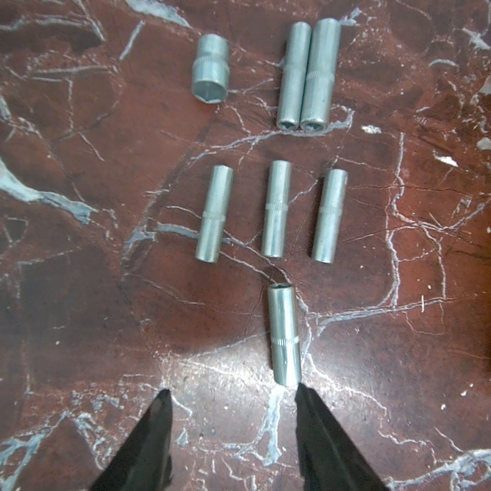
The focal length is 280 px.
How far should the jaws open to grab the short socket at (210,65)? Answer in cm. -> Close to 1.7 centimeters.
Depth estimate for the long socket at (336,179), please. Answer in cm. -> Maybe 14.3 centimeters.
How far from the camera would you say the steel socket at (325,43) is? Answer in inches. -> About 5.4 inches from the camera.
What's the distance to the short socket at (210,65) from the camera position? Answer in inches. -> The camera is 5.0 inches from the short socket at (210,65).
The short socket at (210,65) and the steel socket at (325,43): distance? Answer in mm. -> Straight line: 59 millimeters.
